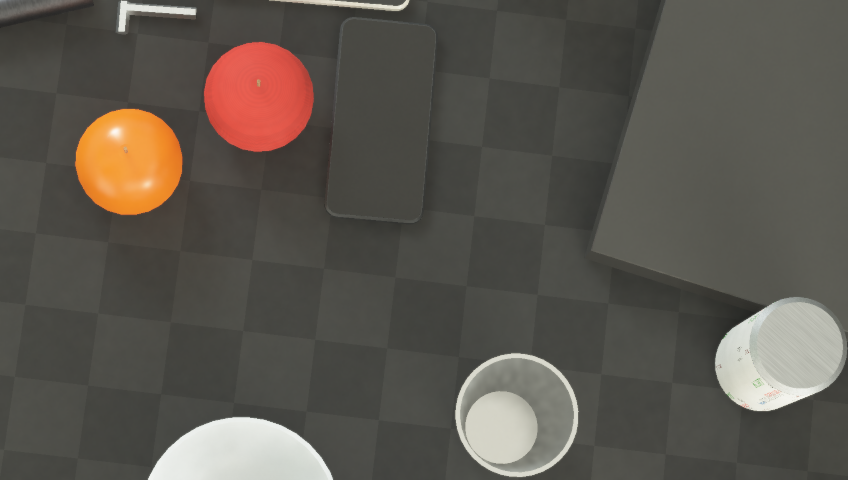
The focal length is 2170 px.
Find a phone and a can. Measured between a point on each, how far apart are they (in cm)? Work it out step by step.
Phone: pixel (381, 121), depth ≈ 156.4 cm
Can: pixel (781, 354), depth ≈ 144.0 cm
Gap across the image ≈ 31.3 cm
Depth gap = 156.4 - 144.0 = 12.4 cm
Straight-line distance = sqrt(gap across the image^2 + depth gap^2) = sqrt(31.3^2 + 12.4^2) = 33.7 cm
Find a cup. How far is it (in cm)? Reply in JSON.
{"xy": [516, 415], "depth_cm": 153.9}
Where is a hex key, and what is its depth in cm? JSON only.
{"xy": [149, 11], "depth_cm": 156.6}
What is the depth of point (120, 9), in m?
1.565
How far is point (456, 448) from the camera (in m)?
1.536
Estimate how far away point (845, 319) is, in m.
1.536
